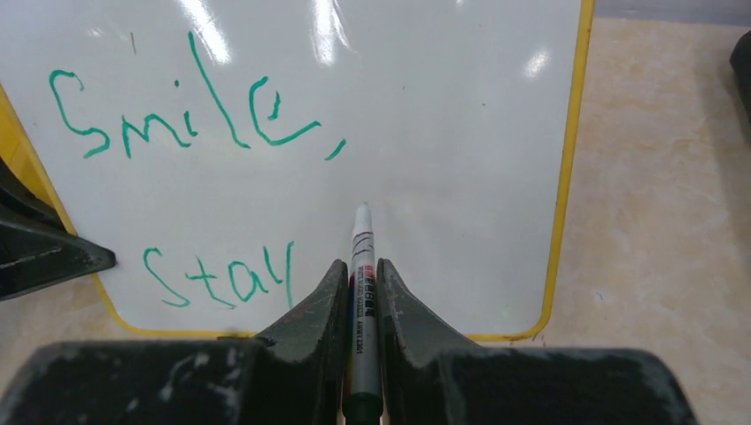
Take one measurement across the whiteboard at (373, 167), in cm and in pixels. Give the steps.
True size ≈ 34.2 cm
Endpoints: (43, 167), (561, 167)
Size in pixels = 561 - 43 = 518 px
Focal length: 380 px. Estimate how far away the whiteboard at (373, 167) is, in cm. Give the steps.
Distance from the camera = focal length · true size / size in pixels = 380 · 34.2 / 518 = 25.1 cm
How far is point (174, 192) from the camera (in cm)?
26.2
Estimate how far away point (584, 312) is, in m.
0.313
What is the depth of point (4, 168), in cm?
29.3
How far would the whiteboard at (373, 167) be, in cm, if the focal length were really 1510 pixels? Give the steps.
Distance from the camera = focal length · true size / size in pixels = 1510 · 34.2 / 518 = 99.7 cm
